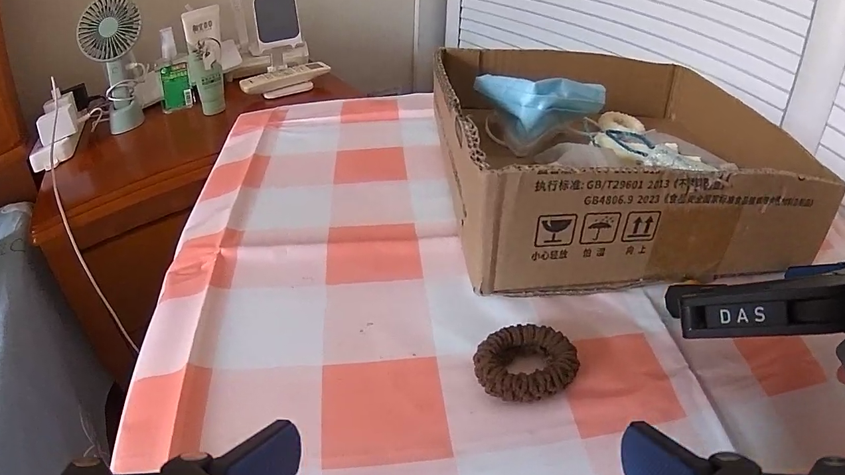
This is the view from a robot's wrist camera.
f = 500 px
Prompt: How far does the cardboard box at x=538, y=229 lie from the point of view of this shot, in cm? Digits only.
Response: 23.7

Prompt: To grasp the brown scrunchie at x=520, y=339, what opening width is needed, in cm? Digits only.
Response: 4.8

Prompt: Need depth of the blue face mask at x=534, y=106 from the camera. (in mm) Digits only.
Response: 323

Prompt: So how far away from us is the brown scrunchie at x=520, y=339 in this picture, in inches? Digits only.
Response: 9.1

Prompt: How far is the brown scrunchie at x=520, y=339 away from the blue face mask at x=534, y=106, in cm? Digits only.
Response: 18.2

